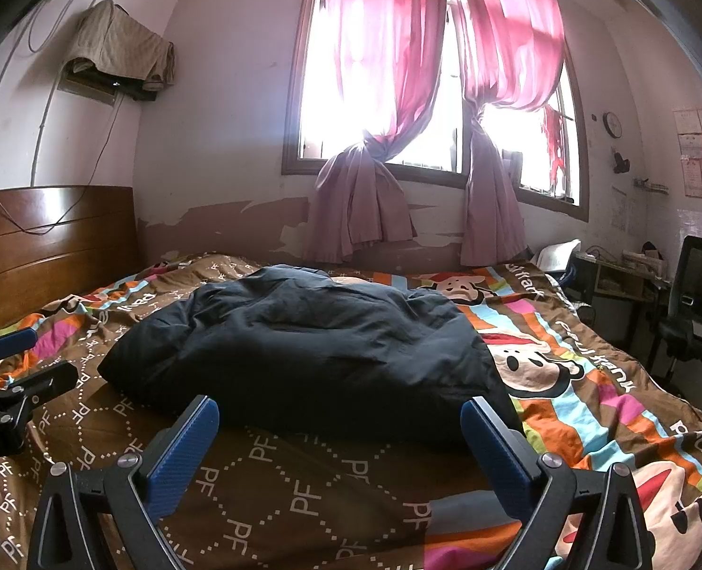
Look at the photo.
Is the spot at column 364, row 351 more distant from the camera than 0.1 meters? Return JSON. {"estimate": true}
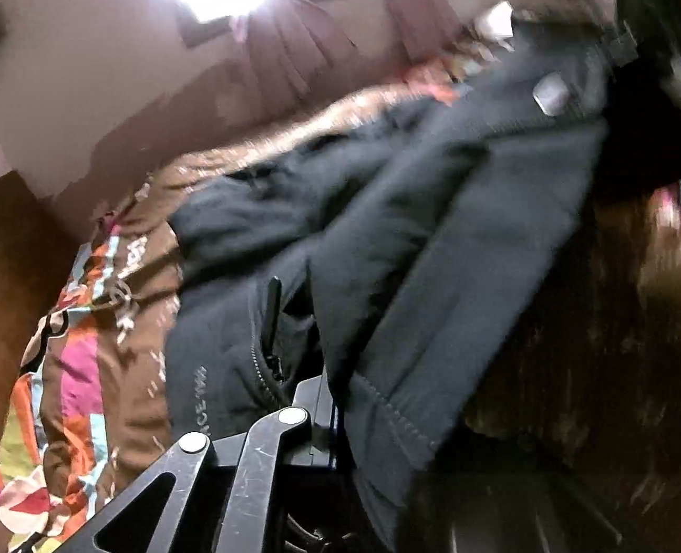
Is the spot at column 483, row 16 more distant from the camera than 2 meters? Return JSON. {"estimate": false}
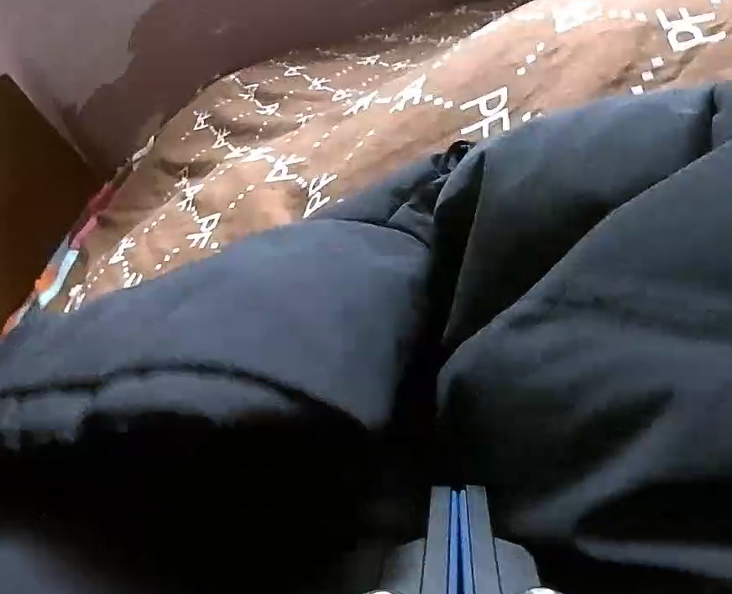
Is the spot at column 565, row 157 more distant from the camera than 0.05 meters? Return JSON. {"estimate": true}
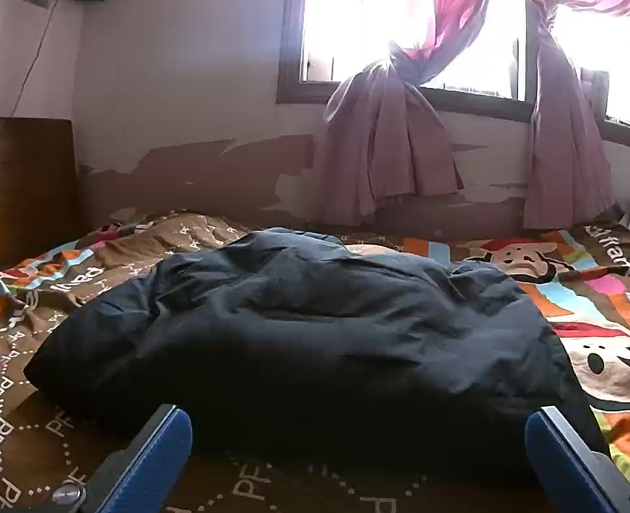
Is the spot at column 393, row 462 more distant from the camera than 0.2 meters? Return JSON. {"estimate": true}
